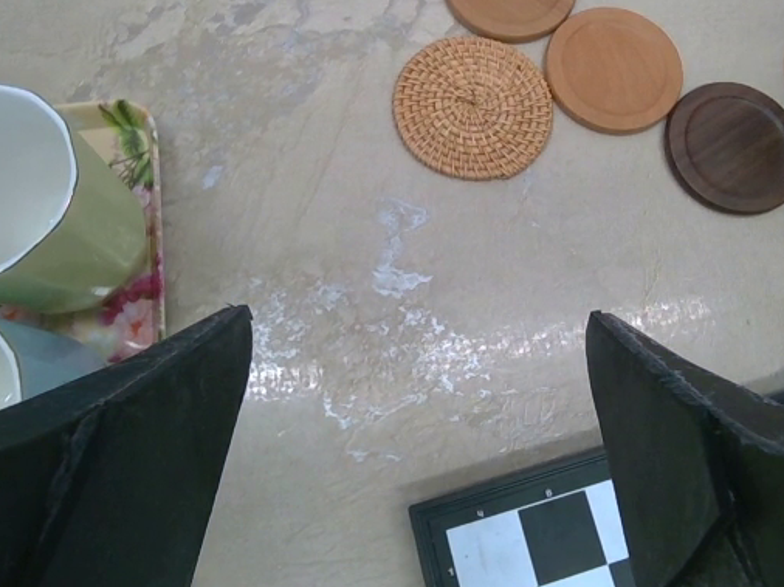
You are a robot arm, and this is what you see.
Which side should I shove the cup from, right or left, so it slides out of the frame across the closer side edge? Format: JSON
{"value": "right"}
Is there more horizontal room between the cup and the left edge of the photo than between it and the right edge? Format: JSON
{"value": "no"}
